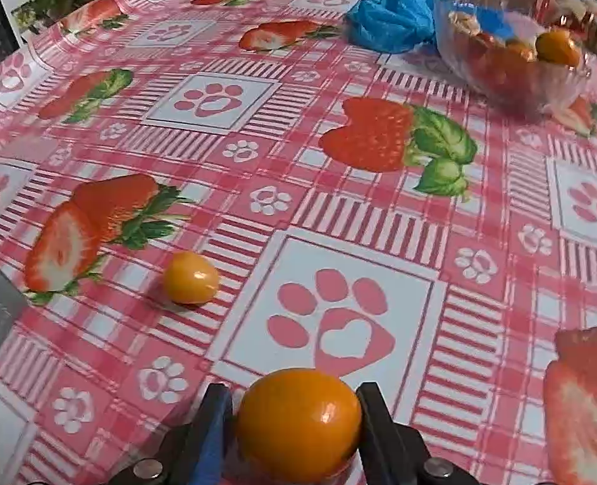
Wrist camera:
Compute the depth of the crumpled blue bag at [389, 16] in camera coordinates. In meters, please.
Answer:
0.279 m
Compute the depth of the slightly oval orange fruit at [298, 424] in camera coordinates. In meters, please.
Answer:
0.091 m
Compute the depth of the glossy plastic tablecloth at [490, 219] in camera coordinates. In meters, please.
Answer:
0.172 m
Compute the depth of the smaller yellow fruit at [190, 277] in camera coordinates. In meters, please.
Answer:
0.140 m
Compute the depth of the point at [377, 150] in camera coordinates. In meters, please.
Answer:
0.204 m
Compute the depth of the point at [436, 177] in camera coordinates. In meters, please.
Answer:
0.190 m
